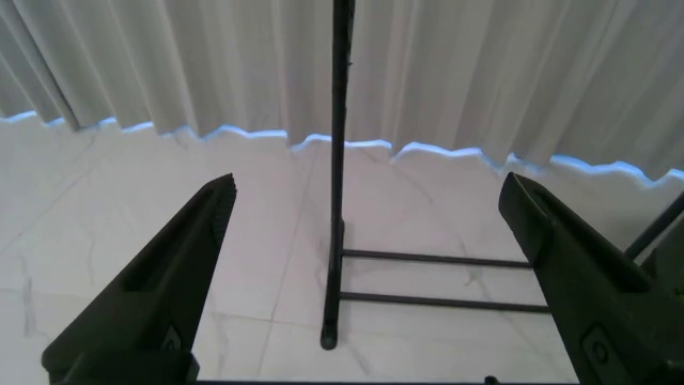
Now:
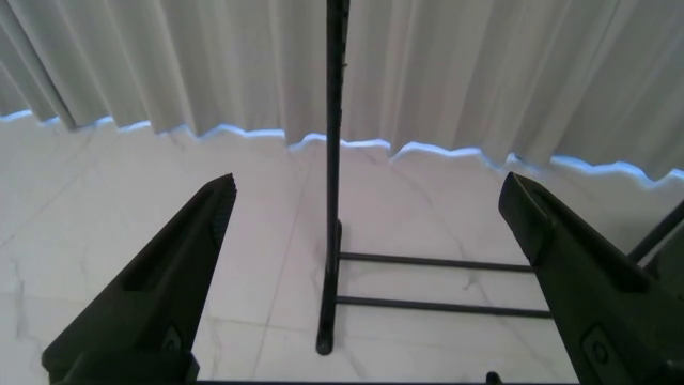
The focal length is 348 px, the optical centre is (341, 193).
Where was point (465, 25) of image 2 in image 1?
[465, 26]
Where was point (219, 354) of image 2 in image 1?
[225, 348]
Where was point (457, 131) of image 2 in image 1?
[458, 131]
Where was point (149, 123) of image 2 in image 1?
[151, 124]
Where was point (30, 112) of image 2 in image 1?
[34, 113]
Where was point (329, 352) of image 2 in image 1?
[334, 347]
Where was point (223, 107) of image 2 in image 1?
[226, 108]
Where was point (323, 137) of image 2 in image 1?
[326, 137]
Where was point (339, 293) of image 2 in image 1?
[342, 289]
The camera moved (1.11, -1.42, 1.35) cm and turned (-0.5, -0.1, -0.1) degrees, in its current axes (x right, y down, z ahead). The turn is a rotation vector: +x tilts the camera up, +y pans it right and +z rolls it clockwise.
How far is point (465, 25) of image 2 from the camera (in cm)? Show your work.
Same point in image 1: (465, 26)
Lens distortion: small
Corrected for the turn = (465, 26) rotated by (0.5, 0.1, 0.1) degrees = (467, 22)
Parallax in y = 22 - 25 = -3 px, too small to triangulate
Estimated depth ≈ 110.2 cm
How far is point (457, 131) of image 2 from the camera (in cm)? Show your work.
Same point in image 1: (458, 131)
Lens distortion: small
Corrected for the turn = (458, 131) rotated by (0.5, 0.1, 0.1) degrees = (459, 128)
Parallax in y = 128 - 131 = -3 px, too small to triangulate
Estimated depth ≈ 135.5 cm
